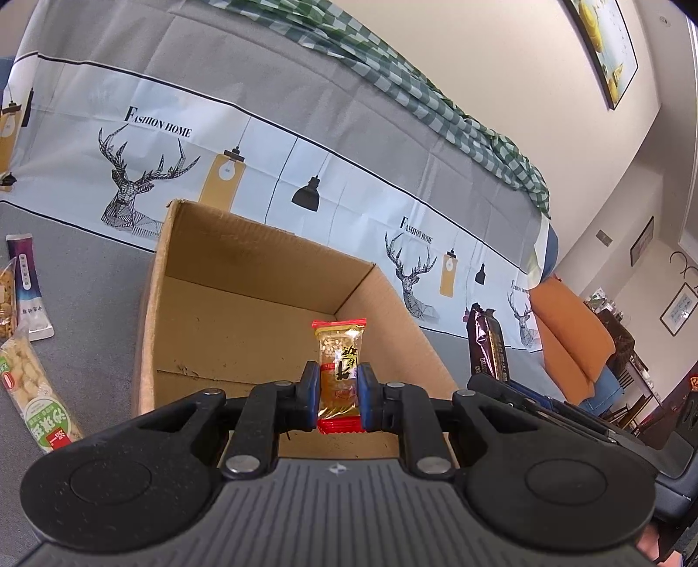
<question>distance from the point at [455, 82] to the brown pack @ [488, 344] (millimetres)? Digits only.</question>
<answer>860</answer>
<question>Could you estimate how far the small red-and-gold snack packet @ [339, 366] is from the camera (millimetres)? Digits only.</question>
<answer>149</answer>
<question>What's the distance to the point at [179, 382] from the camera position (millimetres)? Digits only.</question>
<answer>261</answer>
<question>Which object lies further away from the lens, the brown pack @ [488, 344] or the point at [455, 82]?</question>
<answer>point at [455, 82]</answer>
<question>Identify the one closer to the camera: the orange cushion @ [567, 327] or the open cardboard box @ [244, 322].</question>
<answer>open cardboard box</answer>
<question>For the log: distance between the small red-and-gold snack packet @ [339, 366] and the point at [233, 167] (millimetres)? Digits only.</question>
<answer>484</answer>
